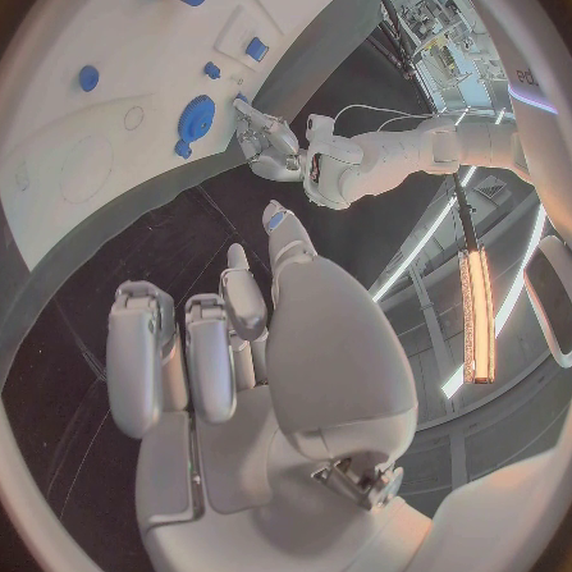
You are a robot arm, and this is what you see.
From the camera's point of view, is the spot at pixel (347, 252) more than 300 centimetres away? Nope.
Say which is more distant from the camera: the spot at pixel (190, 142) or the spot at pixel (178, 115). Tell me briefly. That's the spot at pixel (190, 142).
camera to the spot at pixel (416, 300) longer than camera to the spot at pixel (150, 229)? Yep.
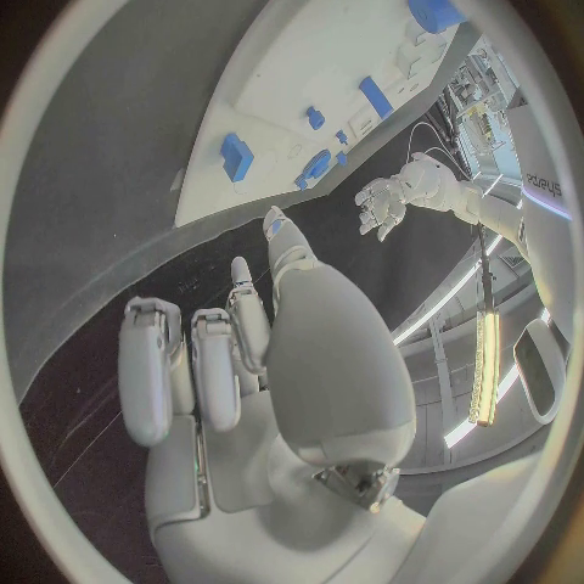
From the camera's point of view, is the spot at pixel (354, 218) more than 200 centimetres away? Nope.
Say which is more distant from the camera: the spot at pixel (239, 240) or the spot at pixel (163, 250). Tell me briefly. That's the spot at pixel (239, 240).
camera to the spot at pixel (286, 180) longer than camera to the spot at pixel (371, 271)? Nope.
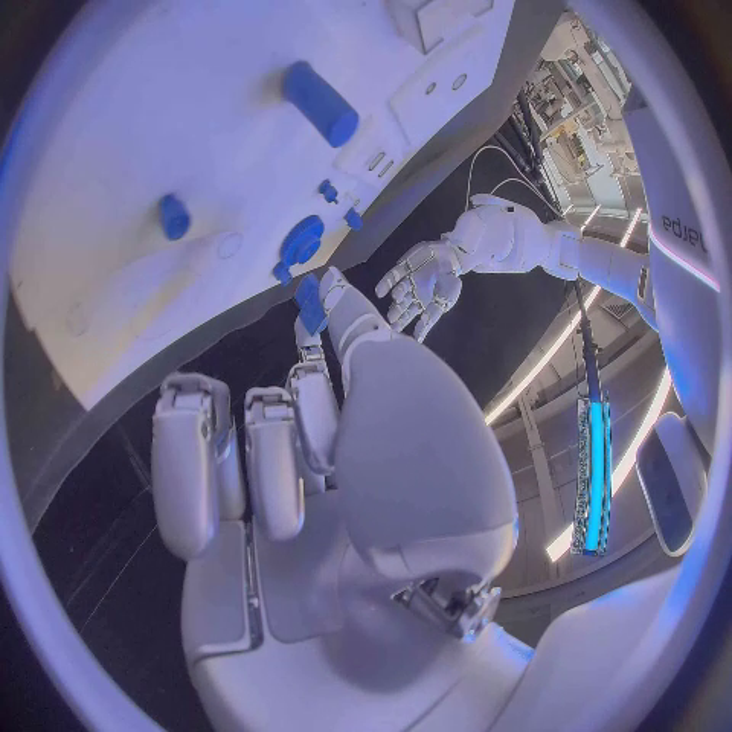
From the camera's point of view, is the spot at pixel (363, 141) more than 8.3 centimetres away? Yep.
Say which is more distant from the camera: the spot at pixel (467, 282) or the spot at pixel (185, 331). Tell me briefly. That's the spot at pixel (467, 282).
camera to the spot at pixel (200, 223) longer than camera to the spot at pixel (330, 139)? Yep.
